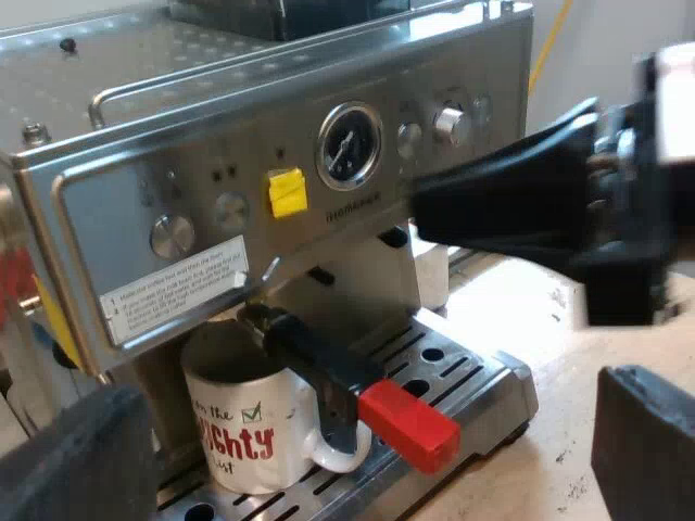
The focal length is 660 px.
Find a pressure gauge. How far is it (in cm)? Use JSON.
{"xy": [349, 144], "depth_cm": 33.0}
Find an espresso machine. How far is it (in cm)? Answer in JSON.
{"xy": [217, 163], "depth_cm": 28.0}
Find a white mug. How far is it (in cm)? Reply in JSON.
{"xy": [244, 434], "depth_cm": 40.2}
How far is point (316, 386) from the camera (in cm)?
32.3
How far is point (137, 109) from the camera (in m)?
0.255
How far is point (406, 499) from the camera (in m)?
0.452
